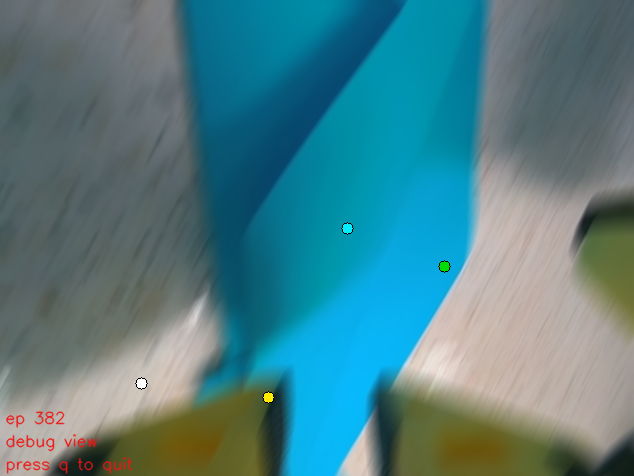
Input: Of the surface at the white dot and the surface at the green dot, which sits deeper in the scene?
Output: The surface at the green dot sits farther back.
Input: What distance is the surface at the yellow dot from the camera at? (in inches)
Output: Its depth is about 3.1 inches.
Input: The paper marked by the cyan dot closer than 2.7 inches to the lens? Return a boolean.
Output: False
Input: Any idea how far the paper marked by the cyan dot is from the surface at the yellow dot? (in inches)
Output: It comes to 2.4 inches.
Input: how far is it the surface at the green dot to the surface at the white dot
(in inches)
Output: My estimate is 4.1 inches.
